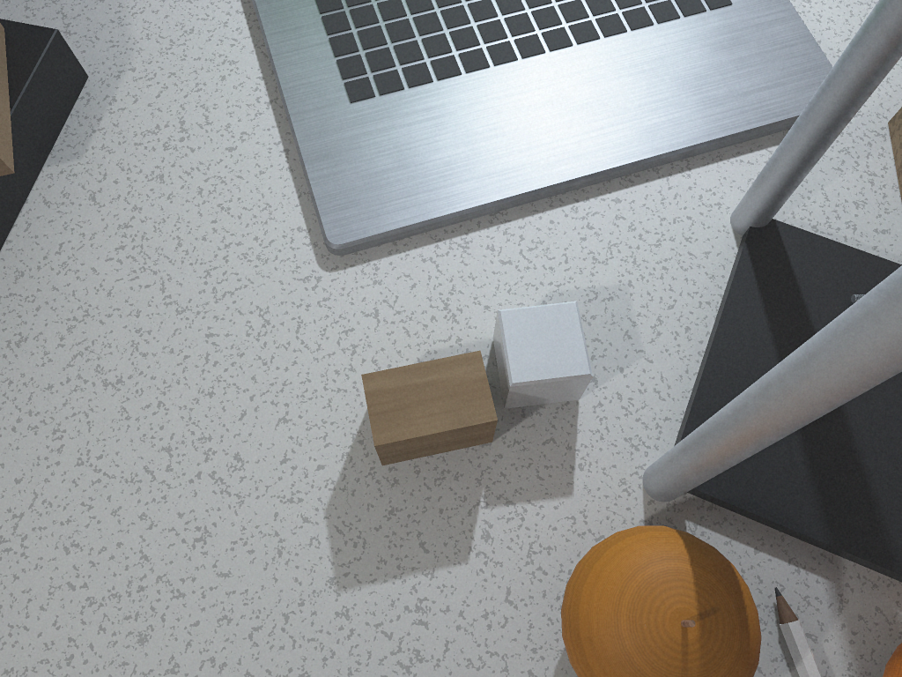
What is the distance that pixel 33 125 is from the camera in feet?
1.43

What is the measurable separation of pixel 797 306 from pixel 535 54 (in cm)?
22.4

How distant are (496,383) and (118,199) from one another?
25.5 centimetres

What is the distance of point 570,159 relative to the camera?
0.44 meters

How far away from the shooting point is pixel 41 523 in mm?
373

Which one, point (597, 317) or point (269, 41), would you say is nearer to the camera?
point (597, 317)

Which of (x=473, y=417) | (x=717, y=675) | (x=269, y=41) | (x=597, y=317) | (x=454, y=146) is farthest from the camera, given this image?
(x=269, y=41)

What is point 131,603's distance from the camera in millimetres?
360

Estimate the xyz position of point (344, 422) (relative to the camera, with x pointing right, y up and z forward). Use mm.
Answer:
(-57, -45, 394)

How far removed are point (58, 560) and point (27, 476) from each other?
0.05 m

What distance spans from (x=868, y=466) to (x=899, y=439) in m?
0.02

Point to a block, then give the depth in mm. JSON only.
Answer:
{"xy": [430, 407], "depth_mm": 350}

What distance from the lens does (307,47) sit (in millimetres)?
473

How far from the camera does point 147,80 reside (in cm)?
47.7

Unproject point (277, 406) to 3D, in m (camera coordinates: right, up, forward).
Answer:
(-0.094, -0.037, 0.397)

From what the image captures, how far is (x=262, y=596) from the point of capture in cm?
36.1

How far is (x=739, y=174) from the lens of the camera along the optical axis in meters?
0.45

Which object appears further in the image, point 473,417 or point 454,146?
point 454,146
